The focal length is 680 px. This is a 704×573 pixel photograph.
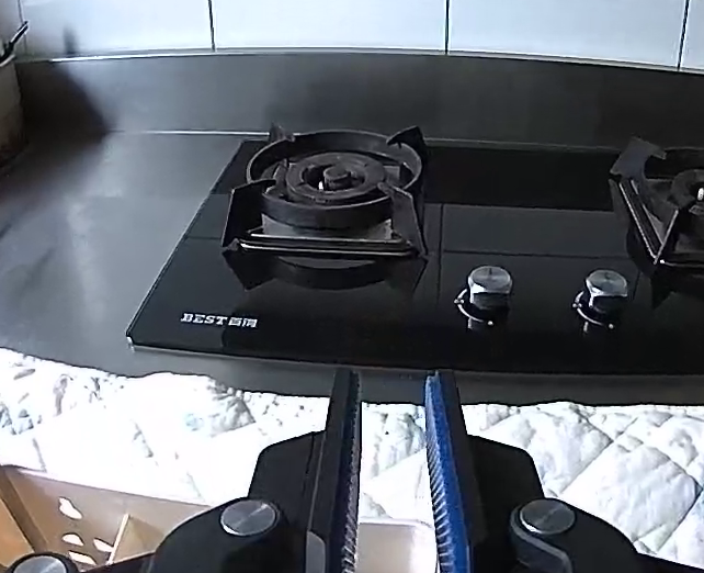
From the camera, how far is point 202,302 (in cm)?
62.9

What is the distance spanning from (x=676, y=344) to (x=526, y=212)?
0.25 metres

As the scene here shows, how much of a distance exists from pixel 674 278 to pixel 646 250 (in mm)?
53

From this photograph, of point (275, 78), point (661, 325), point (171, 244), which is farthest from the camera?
point (275, 78)

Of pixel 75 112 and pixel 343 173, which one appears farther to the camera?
pixel 75 112

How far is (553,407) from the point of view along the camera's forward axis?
1.566 ft

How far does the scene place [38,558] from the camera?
7.3 centimetres

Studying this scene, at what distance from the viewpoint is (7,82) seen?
85.2 cm

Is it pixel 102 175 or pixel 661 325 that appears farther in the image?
pixel 102 175

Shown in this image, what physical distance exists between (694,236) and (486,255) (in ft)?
0.74

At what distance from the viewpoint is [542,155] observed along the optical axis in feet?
2.83

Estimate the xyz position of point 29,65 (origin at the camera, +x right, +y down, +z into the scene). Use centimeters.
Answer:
(-51.0, -33.3, 93.0)

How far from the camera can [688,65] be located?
0.82m

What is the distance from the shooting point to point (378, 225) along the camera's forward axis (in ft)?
2.27

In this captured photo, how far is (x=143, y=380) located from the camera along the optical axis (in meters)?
0.52

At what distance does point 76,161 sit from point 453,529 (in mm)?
927

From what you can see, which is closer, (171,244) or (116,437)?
(116,437)

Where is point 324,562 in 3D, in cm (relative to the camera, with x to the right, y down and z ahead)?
(-0.4, 3.4, 7.7)

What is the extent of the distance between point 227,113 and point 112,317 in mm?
431

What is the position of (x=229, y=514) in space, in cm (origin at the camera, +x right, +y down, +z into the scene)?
(-1.6, 2.9, 8.2)

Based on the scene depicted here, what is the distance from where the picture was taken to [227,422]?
0.48 m

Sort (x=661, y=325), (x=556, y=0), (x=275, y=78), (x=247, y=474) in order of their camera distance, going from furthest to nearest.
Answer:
1. (x=275, y=78)
2. (x=556, y=0)
3. (x=661, y=325)
4. (x=247, y=474)

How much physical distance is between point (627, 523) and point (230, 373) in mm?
330
